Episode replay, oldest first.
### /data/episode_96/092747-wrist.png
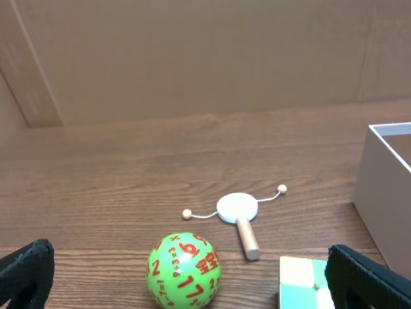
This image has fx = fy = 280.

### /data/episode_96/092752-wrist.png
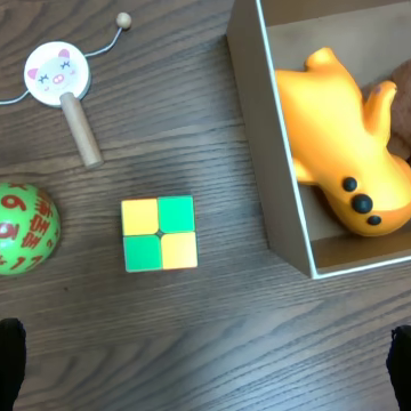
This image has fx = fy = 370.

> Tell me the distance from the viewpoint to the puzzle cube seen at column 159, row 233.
The camera is separated from the puzzle cube seen at column 159, row 233 by 25.4cm.
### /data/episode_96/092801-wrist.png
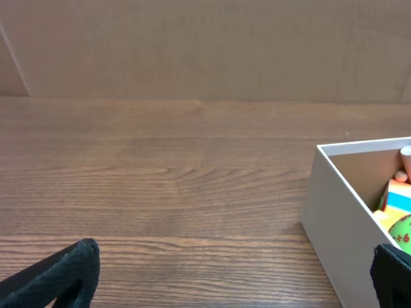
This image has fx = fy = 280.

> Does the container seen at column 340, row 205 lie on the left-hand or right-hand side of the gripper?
From the hand's current position, the container seen at column 340, row 205 is to the right.
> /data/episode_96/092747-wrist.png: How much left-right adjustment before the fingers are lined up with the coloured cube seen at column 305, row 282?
I need to move sideways to line up with the coloured cube seen at column 305, row 282, and the move is 8.4cm right.
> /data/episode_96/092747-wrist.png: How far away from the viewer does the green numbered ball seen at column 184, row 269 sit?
The camera sees the green numbered ball seen at column 184, row 269 at a depth of 21.7cm.
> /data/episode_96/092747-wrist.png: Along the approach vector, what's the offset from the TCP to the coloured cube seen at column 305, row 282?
Along the gripper's pointing direction, the coloured cube seen at column 305, row 282 lies ahead of the fingertips by 7.2cm.
